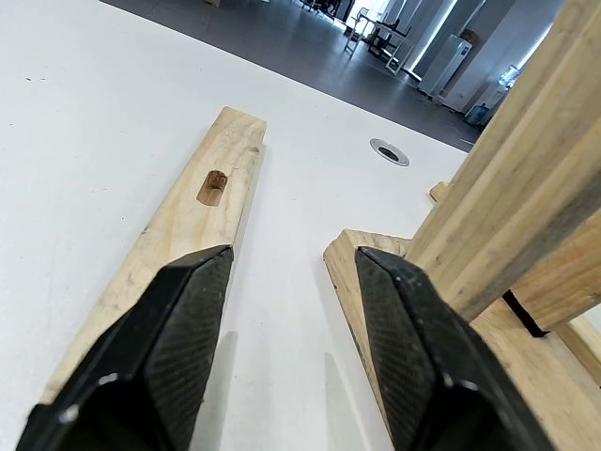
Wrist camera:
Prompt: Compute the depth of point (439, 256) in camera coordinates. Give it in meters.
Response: About 0.121 m.

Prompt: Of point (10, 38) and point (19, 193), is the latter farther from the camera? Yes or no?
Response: No.

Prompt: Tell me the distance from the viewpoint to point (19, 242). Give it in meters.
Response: About 0.114 m.

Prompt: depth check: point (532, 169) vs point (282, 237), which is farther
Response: Point (282, 237).

